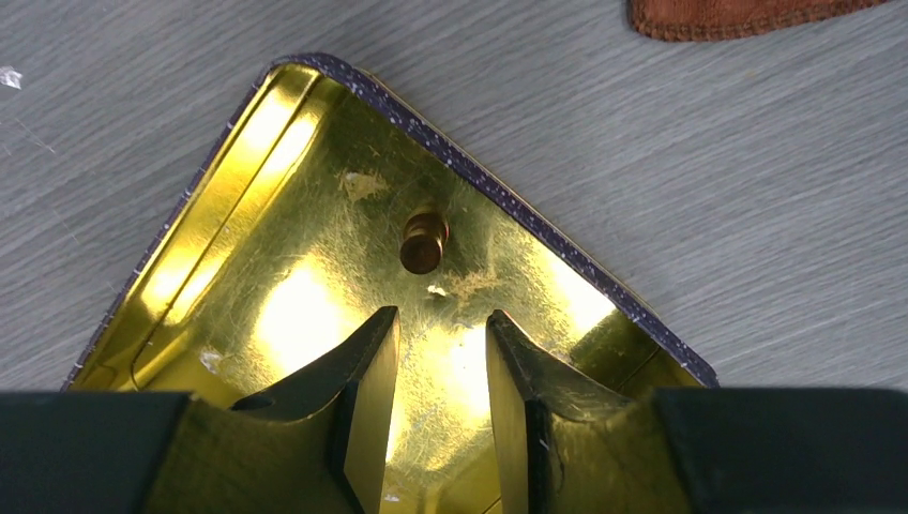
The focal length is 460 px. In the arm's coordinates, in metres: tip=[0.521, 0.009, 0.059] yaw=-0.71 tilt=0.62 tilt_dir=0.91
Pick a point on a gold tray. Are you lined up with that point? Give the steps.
Gold tray: at (269, 270)
Spot straight below the gripper: (443, 284)
Offset right in the picture ≈ -0.071 m
Offset up in the picture ≈ 0.005 m
Picture right, in the arm's axes = (cos(yaw), sin(yaw)) = (cos(-0.71), sin(-0.71)) = (0.758, -0.652)
Picture up, in the arm's axes = (-sin(yaw), cos(yaw)) = (0.652, 0.758)
Move = offset right × picture right + offset up × picture up = -0.071 × (0.758, -0.652) + 0.005 × (0.652, 0.758) = (-0.051, 0.050) m
New position = tip + move = (0.521, 0.009) + (-0.051, 0.050) = (0.470, 0.059) m
Distance to move = √((-0.051)² + 0.050²) = 0.071 m
Lined up (within 0.02 m)? 0.071 ≥ 0.02, so no
